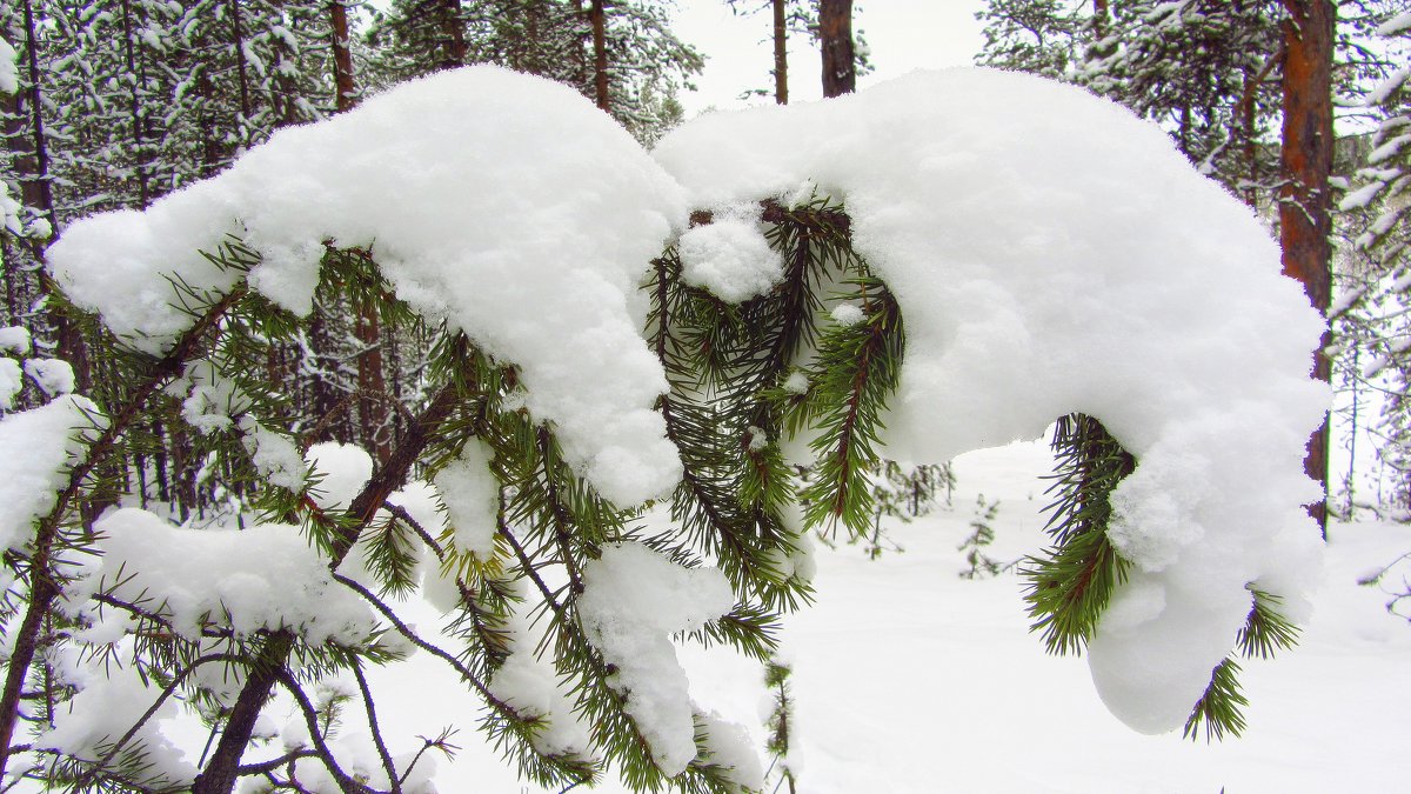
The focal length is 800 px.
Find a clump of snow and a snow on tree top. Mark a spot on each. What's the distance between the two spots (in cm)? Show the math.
Clump of snow: pixel (1072, 324), depth ~ 57.2 cm
Snow on tree top: pixel (929, 206), depth ~ 61.2 cm
Offset in the image plane ~ 13.1 cm
Depth offset = 61.2 - 57.2 = 4.0 cm
Distance = sqrt(offset in the image plane**2 + depth offset**2) = sqrt(13.1**2 + 4.0**2) = 13.7 cm
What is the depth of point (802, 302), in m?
0.703
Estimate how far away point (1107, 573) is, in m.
0.557
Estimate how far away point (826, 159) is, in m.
0.671
